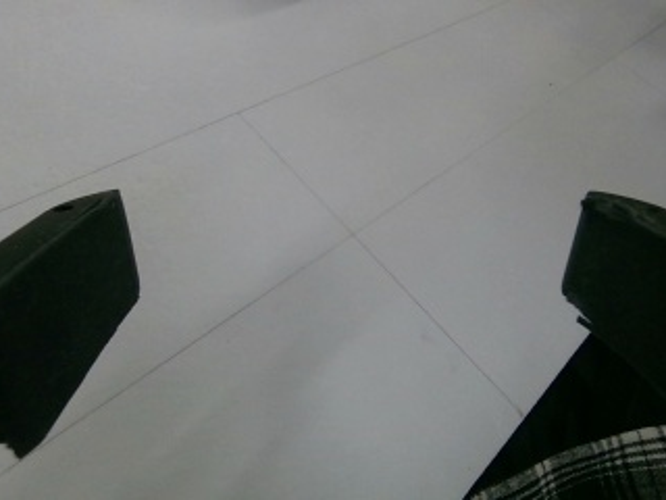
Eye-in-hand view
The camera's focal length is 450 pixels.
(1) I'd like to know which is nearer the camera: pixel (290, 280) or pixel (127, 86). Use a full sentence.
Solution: Of the two, pixel (290, 280) and pixel (127, 86), the one nearest the camera is pixel (290, 280).
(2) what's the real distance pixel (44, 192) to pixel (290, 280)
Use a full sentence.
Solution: The distance from pixel (44, 192) to pixel (290, 280) is 0.112 m.
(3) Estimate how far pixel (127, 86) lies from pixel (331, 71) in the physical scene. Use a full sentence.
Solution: Taking depth into account, pixel (331, 71) and pixel (127, 86) are 0.118 m apart.
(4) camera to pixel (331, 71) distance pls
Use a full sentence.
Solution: Seen from the camera, pixel (331, 71) lies at a depth of 0.277 m.
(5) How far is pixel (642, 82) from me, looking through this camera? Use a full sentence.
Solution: From the lens, pixel (642, 82) is about 0.360 m away.
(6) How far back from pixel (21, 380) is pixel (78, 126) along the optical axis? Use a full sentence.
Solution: The additional distance from the camera to pixel (78, 126), beyond pixel (21, 380), is 0.151 m.
